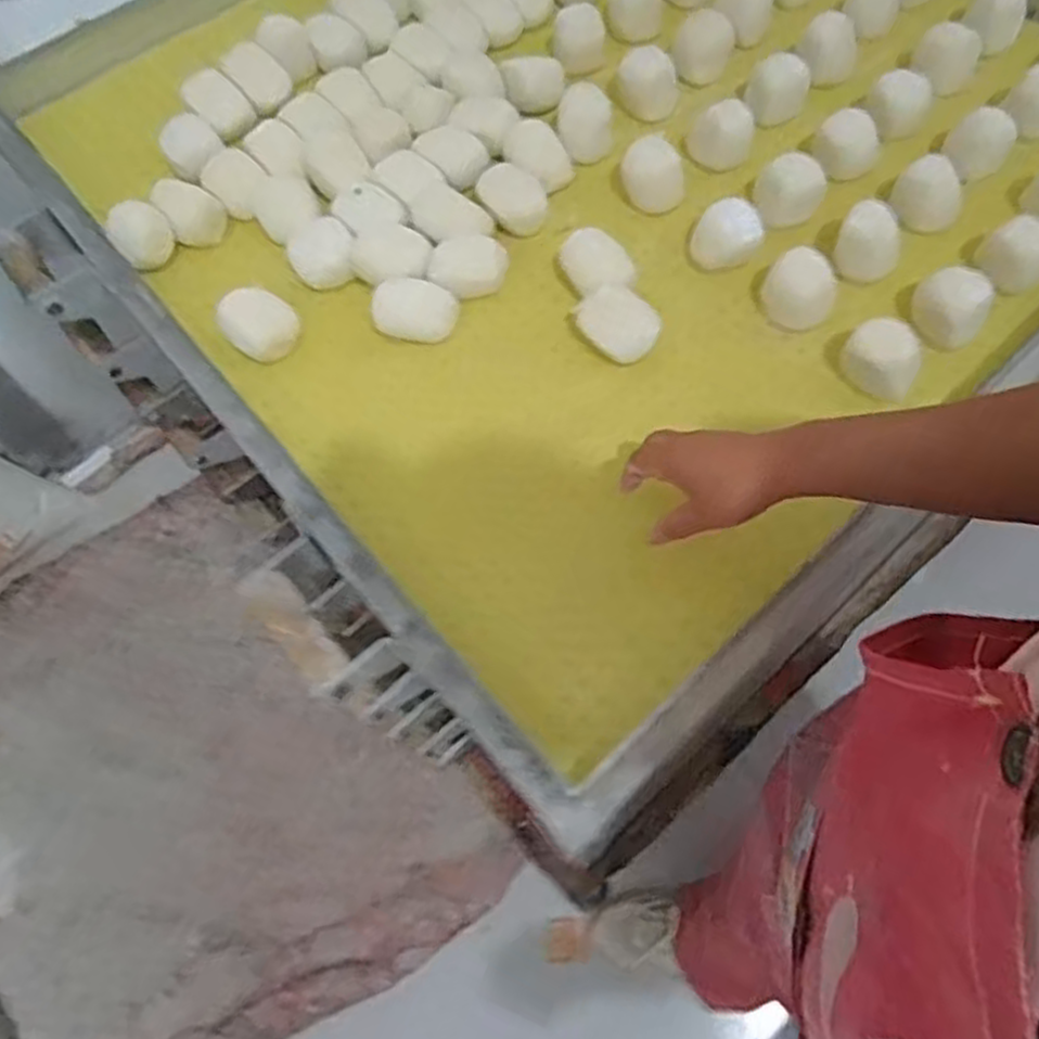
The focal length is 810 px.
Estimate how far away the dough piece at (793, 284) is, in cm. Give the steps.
Edge pixels: (797, 246), (797, 332)
Real size ≈ 7.9 cm
Apparent size = 332 − 246 = 86 px
Depth = focal length × real size / apparent size = 810 × 7.9 / 86 = 74.4 cm
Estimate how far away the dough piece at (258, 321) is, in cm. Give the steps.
Edge pixels: (216, 325), (301, 325)
Real size ≈ 7.7 cm
Apparent size = 301 − 216 = 85 px
Depth = focal length × real size / apparent size = 810 × 7.7 / 85 = 73.4 cm
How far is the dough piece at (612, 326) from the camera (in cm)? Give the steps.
Edge pixels: (587, 294), (647, 355)
Real size ≈ 7.8 cm
Apparent size = √((647 − 587)² + (355 − 294)²) = 86 px
Depth = focal length × real size / apparent size = 810 × 7.8 / 86 = 73.5 cm
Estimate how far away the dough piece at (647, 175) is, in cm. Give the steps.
Edge pixels: (651, 134), (651, 216)
Real size ≈ 8.2 cm
Apparent size = 216 − 134 = 82 px
Depth = focal length × real size / apparent size = 810 × 8.2 / 82 = 81.0 cm
